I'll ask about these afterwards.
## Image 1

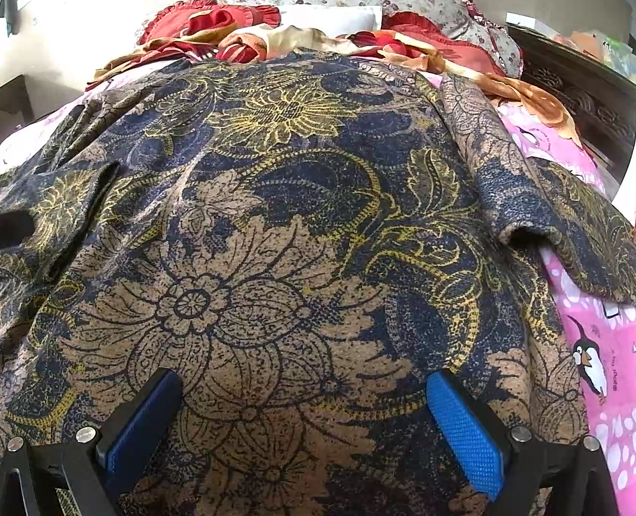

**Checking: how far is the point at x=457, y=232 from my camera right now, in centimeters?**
approx. 14.2 cm

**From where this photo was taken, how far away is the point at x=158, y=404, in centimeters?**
approx. 7.6 cm

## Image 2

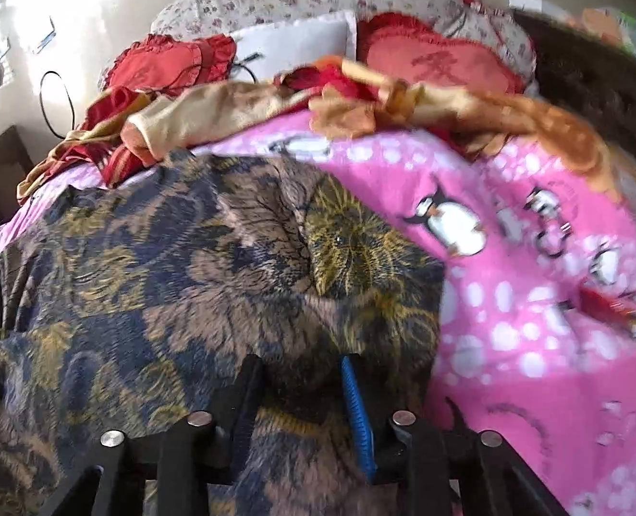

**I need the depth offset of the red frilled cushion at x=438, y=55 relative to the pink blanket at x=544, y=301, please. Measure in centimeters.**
approx. 38.8 cm

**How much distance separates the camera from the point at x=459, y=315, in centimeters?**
approx. 13.7 cm

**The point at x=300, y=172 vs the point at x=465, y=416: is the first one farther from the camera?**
yes

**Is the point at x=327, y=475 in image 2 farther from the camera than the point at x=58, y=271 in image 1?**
no

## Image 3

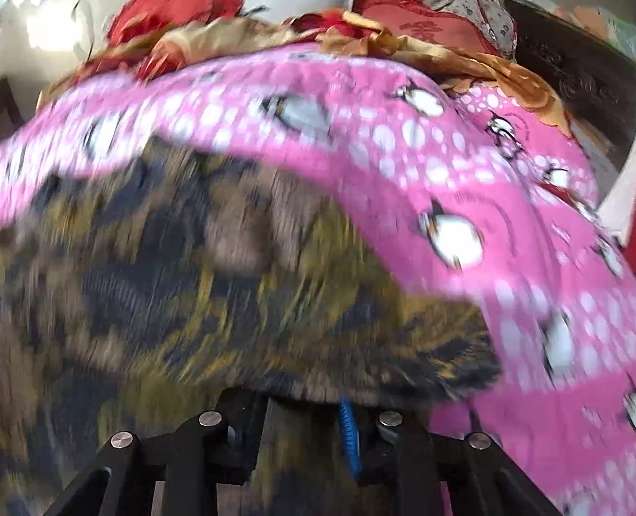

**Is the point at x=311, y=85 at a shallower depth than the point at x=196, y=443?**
no

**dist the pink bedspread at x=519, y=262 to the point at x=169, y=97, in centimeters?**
approx. 32.0 cm

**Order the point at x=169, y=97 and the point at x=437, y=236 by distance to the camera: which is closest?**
the point at x=437, y=236

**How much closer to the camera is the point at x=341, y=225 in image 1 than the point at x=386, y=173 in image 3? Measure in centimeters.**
6.6 cm

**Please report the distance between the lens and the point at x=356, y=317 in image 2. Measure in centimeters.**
approx. 11.9 cm

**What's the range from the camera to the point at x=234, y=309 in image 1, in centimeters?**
approx. 11.6 cm

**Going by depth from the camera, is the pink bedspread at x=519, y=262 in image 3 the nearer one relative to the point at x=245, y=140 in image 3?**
yes

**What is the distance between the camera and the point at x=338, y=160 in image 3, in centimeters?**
approx. 19.1 cm

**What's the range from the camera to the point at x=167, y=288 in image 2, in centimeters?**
approx. 13.5 cm

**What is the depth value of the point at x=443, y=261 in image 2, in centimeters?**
approx. 14.8 cm

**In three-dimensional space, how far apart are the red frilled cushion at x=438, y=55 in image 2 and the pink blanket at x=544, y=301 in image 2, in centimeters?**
approx. 64.1 cm

